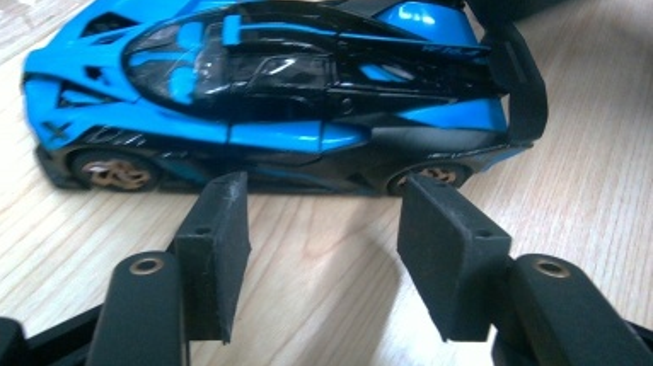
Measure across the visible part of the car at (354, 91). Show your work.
True size ≈ 13.6 cm
Edges: (24, 91), (544, 91)
Size in pixels = 544 − 24 = 520 px
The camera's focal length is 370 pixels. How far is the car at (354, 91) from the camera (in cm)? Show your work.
Distance from the camera = focal length × true size / size in pixels = 370 × 13.6 / 520 = 9.7 cm
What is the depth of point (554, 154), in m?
0.135
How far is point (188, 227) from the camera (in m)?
0.070
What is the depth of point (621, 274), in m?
0.116
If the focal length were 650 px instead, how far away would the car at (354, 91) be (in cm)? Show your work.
Distance from the camera = focal length × true size / size in pixels = 650 × 13.6 / 520 = 17.0 cm
